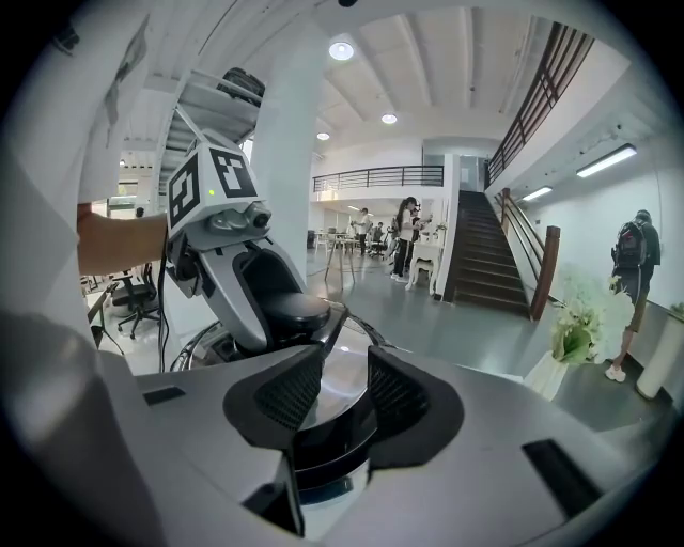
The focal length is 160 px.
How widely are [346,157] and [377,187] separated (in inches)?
84.75

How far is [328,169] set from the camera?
22.959 ft

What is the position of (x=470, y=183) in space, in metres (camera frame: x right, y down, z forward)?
(5.071, -3.386, 5.080)

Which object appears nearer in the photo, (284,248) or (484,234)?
(284,248)

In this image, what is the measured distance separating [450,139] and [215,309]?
8056 mm

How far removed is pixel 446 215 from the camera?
2195 mm

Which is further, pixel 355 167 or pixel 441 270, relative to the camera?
pixel 355 167

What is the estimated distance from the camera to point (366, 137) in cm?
592.4

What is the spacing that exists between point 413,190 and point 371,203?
1.804 meters

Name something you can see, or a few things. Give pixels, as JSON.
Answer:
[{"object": "black handle", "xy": [326, 443]}]

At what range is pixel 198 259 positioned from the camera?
0.110 metres

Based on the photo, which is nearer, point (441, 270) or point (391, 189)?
point (441, 270)

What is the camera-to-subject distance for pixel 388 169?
593.0 cm

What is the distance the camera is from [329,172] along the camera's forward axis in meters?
6.998

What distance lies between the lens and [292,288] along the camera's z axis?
186 mm

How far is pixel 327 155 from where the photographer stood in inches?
269.72

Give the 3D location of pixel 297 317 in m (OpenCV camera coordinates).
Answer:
(-0.040, 0.043, 0.131)

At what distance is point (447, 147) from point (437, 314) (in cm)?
689.7
